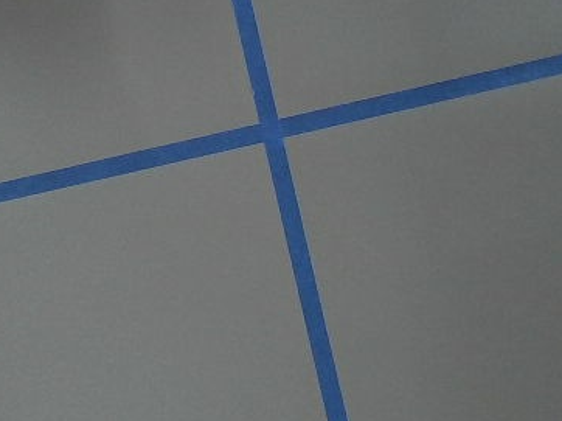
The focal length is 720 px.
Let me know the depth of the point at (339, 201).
Around 37.1 centimetres.

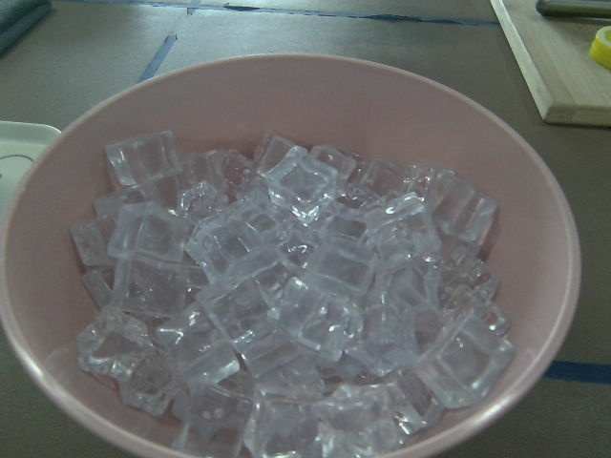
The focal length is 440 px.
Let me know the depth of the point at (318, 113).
Around 25.1 centimetres.

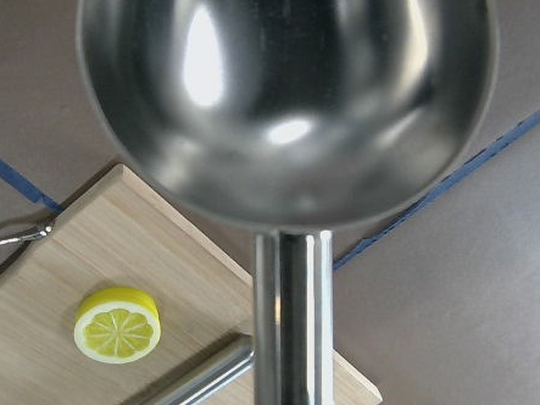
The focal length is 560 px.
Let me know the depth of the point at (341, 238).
Around 43.8 centimetres.

